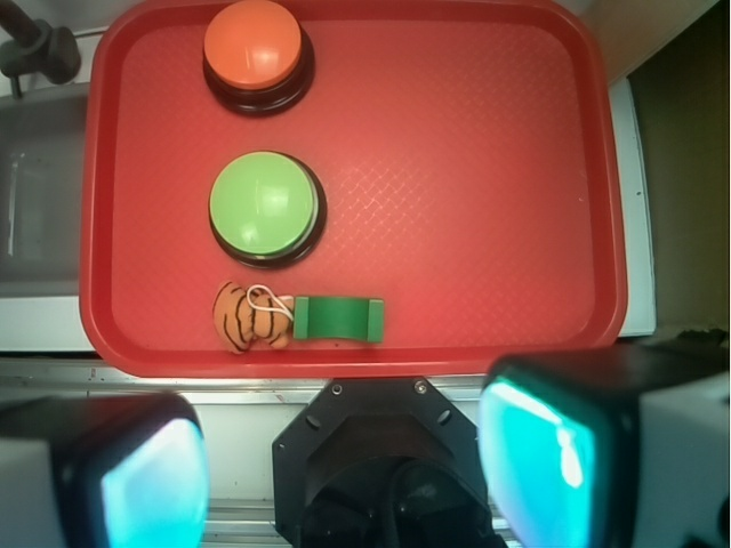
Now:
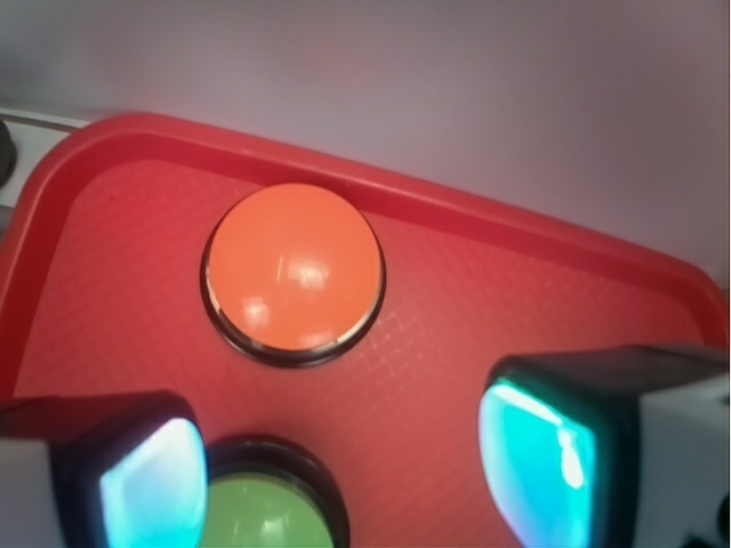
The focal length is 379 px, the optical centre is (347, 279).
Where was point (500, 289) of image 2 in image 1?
[395, 43]
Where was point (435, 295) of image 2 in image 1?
[351, 56]
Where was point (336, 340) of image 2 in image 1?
[285, 73]
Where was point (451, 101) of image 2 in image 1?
out of view
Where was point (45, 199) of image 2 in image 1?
[108, 60]
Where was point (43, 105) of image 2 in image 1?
[89, 21]
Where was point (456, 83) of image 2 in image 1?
out of view
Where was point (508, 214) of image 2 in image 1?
out of view
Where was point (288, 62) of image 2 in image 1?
out of view
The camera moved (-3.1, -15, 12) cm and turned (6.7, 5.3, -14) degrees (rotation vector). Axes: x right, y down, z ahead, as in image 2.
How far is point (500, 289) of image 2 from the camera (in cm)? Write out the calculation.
Same point in image 1: (395, 43)
Lens distortion: too large to triangulate
Estimated depth ≈ 20.2 cm
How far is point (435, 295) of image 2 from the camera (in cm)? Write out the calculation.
Same point in image 1: (351, 56)
Lens distortion: small
Corrected for the turn = (351, 56) rotated by (-6.7, -5.3, 14) degrees = (362, 115)
Disparity in y = 115 − 295 = -180 px
Pixels from centre = 115 − 279 = -164 px
Depth = (focal length × move down − pixels from centre × move ahead) / disparity = (379 × (-15) − (-164) × 12) / (-180) = (-5685 − (-1968)) / (-180) = -3717 / (-180) = 20.6 cm
